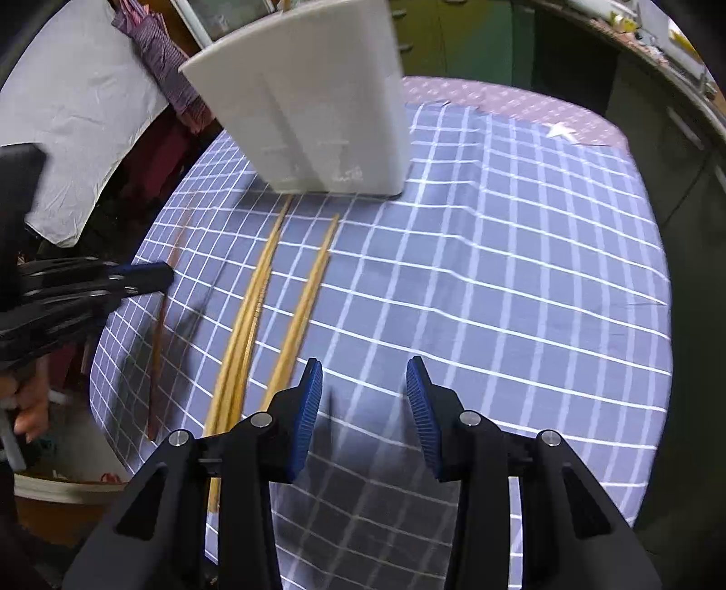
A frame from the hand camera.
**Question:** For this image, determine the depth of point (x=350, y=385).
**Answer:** 0.167 m

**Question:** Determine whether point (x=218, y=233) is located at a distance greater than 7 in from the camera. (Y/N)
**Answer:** Y

